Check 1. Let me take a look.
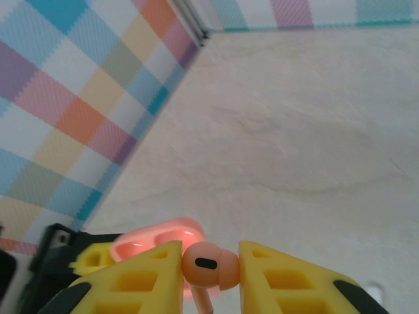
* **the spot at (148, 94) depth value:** 722 millimetres.
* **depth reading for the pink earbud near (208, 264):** 85 millimetres.
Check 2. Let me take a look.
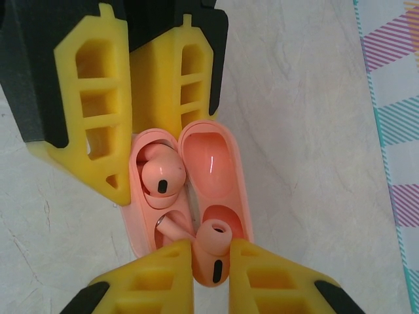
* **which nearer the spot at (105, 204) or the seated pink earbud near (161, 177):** The seated pink earbud near (161, 177).
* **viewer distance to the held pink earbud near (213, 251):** 82 millimetres.
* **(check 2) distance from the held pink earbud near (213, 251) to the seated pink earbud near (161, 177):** 29 millimetres.
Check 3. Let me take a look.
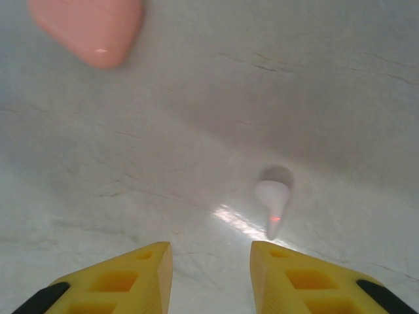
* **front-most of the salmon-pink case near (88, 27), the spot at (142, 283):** The spot at (142, 283).
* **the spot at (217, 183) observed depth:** 141 millimetres.
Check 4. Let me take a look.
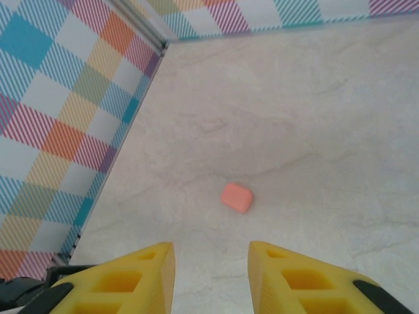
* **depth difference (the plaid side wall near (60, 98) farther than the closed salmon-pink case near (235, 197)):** 195 millimetres.
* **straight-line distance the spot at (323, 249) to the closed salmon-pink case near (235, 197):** 164 millimetres.
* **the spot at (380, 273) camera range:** 339 millimetres.
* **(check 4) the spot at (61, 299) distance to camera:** 57 millimetres.
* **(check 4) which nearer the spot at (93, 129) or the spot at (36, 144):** The spot at (36, 144).
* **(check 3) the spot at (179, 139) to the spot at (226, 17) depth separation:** 23 millimetres.
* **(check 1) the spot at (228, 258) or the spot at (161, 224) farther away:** The spot at (161, 224).
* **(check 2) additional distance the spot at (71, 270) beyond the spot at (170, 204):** 179 millimetres.
